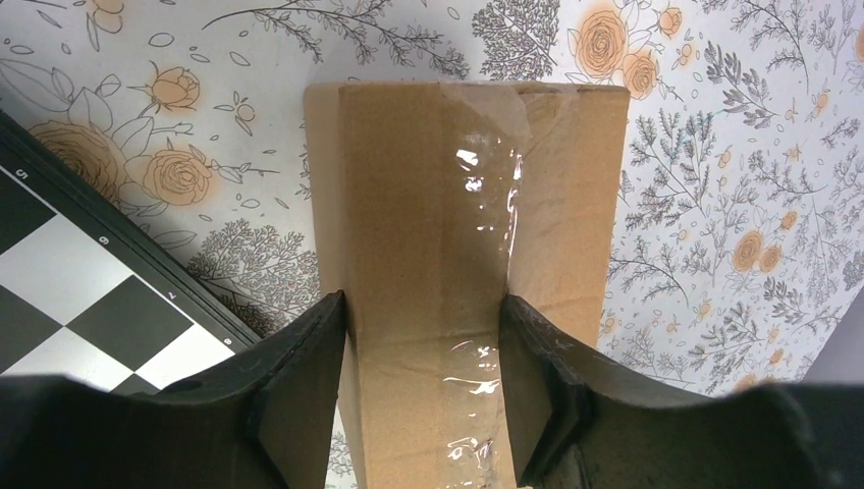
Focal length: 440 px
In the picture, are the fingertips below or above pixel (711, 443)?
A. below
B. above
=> B
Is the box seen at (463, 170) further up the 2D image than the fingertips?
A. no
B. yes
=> B
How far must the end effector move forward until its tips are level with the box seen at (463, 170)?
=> 0.5 in
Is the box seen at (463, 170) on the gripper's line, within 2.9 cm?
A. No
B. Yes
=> A
